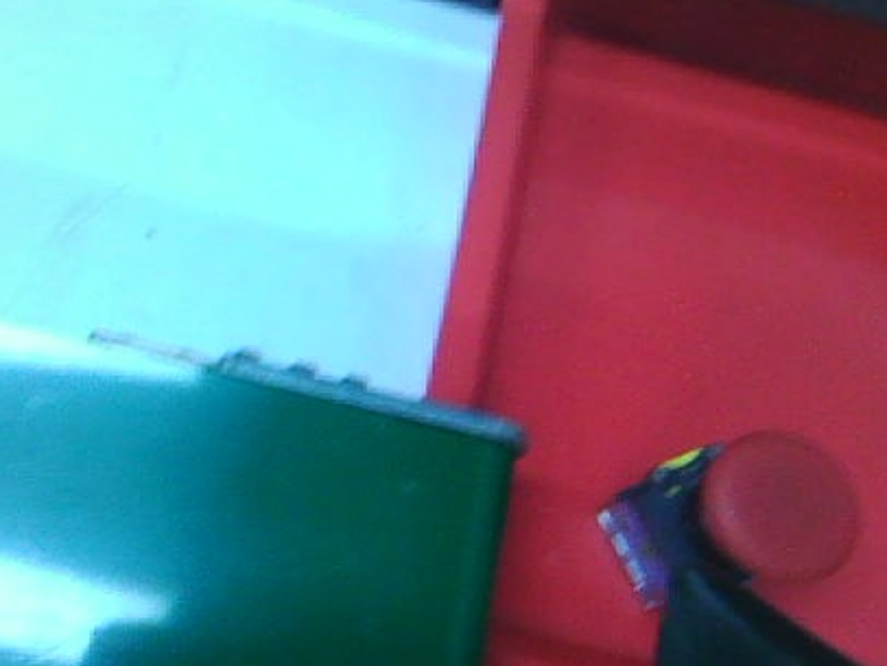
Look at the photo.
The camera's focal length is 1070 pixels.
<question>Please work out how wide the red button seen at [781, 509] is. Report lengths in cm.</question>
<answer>3.8 cm.</answer>
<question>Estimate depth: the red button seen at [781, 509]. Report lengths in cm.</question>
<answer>26.3 cm.</answer>
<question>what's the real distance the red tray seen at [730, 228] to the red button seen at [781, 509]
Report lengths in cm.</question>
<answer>13.5 cm.</answer>
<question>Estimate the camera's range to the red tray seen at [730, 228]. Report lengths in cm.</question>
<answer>36.6 cm.</answer>
